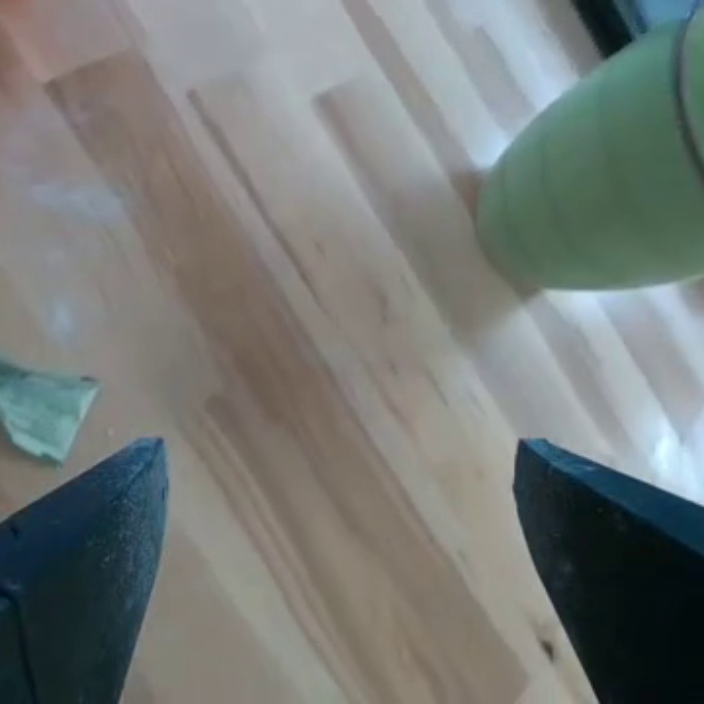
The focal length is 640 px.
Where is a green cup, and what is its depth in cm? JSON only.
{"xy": [663, 182], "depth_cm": 19.3}
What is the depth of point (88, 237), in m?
0.209
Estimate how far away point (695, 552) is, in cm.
6.6
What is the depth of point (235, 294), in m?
0.228
